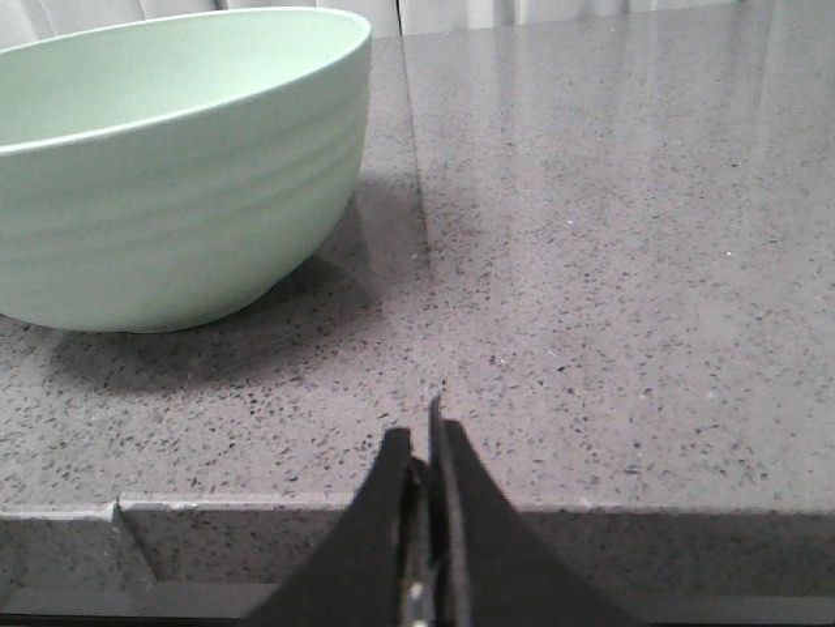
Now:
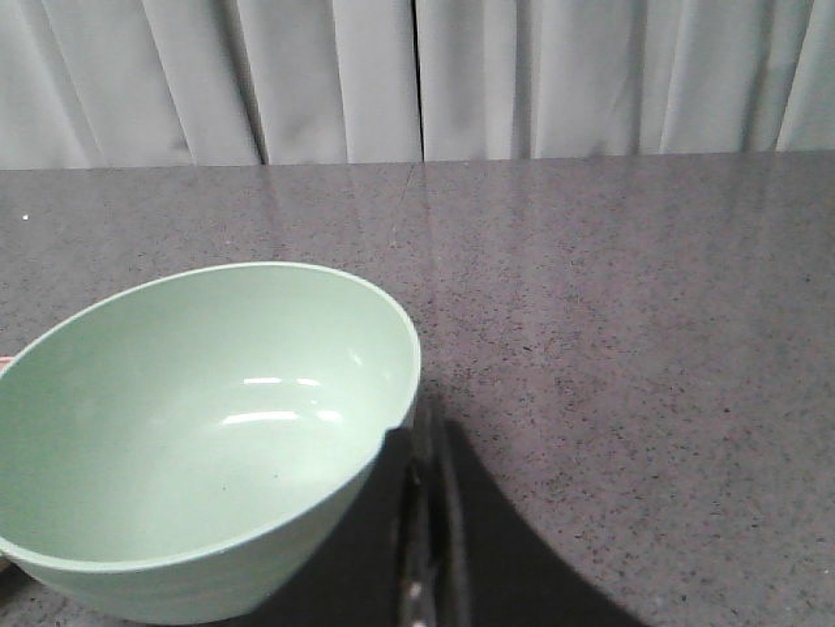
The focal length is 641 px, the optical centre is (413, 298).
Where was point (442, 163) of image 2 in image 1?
[421, 36]
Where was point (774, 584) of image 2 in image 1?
[803, 281]
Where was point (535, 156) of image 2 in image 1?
[519, 22]
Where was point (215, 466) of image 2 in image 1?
hidden
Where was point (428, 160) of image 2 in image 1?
[406, 33]
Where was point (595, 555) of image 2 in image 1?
[589, 277]
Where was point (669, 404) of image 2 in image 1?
[672, 166]
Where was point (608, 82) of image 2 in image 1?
out of view
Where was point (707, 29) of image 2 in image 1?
out of view
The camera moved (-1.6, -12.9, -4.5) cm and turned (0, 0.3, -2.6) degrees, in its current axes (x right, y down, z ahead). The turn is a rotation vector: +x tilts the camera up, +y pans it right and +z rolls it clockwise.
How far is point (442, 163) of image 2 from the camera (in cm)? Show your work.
Match in image 1: (421, 36)
Lens distortion: small
Without the rotation = (421, 36) rotated by (0, -0.3, 2.6) degrees = (430, 37)
Parallax in y = 37 - 163 = -126 px
Pixels from centre = 37 - 298 = -261 px
Depth = (focal length * move down - pixels from centre * move ahead) / parallax = (641 * (-12.9) - (-261) * (-4.5)) / (-126) = (-8268.9 - 1174.5) / (-126) = -9443.4 / (-126) = 74.9 cm
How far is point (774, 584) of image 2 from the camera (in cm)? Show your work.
Match in image 1: (803, 281)
Lens distortion: small
Without the rotation = (803, 281) rotated by (0, -0.3, 2.6) degrees = (799, 299)
Parallax in y = 299 - 584 = -285 px
Pixels from centre = 299 - 298 = 1 px
Depth = (focal length * move down - pixels from centre * move ahead) / parallax = (641 * (-12.9) - 1 * (-4.5)) / (-285) = (-8268.9 - (-4.5)) / (-285) = -8264.4 / (-285) = 29.0 cm
